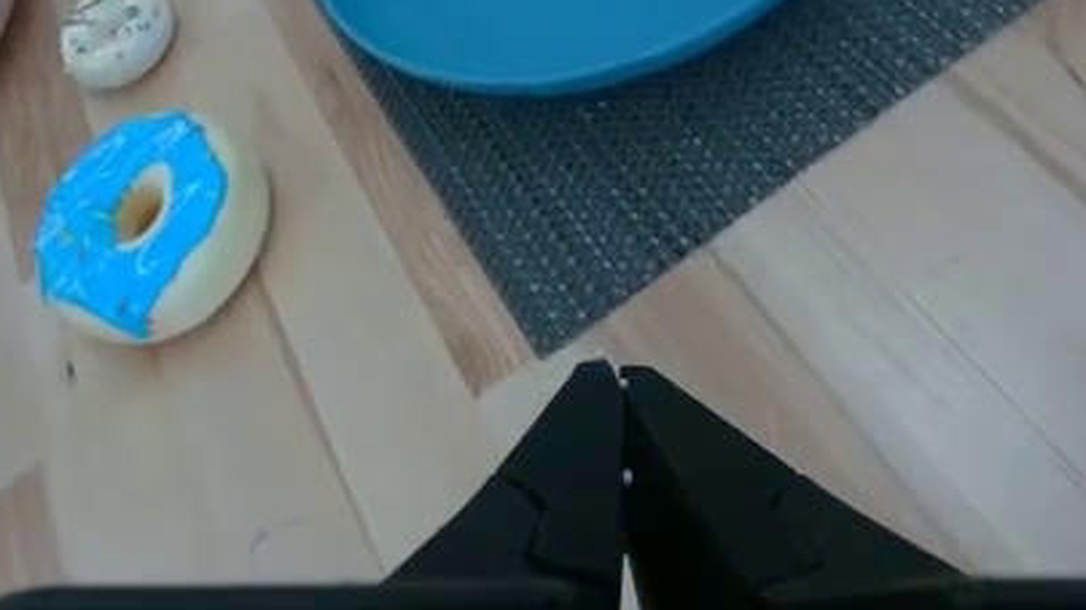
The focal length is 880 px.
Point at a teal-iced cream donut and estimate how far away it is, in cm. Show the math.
Pixel: (149, 232)
Edges: (73, 324), (227, 137)
Apparent size = √((227 − 73)² + (324 − 137)²) = 242 px
Real size ≈ 7.6 cm
Distance = focal length × real size ÷ apparent size = 880 × 7.6 ÷ 242 = 27.6 cm
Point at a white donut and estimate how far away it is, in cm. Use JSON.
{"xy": [119, 25], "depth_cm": 35.2}
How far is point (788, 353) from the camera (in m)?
0.222
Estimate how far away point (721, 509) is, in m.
0.068
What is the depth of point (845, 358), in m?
0.216
